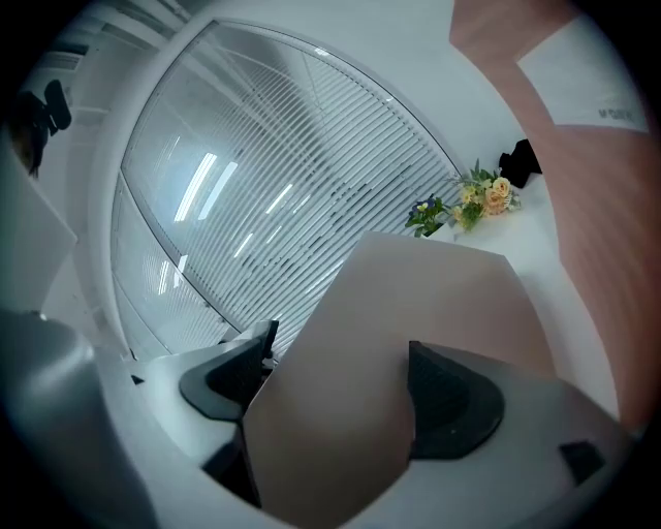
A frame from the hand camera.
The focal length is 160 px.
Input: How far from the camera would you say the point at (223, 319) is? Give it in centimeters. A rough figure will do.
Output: 63 centimeters.
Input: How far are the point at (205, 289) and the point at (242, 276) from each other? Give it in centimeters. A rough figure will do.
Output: 26 centimeters.
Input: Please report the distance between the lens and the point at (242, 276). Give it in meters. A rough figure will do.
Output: 0.58 meters.
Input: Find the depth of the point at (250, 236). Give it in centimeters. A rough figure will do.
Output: 52 centimeters.
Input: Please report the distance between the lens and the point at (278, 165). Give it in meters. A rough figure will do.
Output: 0.44 meters.
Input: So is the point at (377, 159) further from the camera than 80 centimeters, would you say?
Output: No.
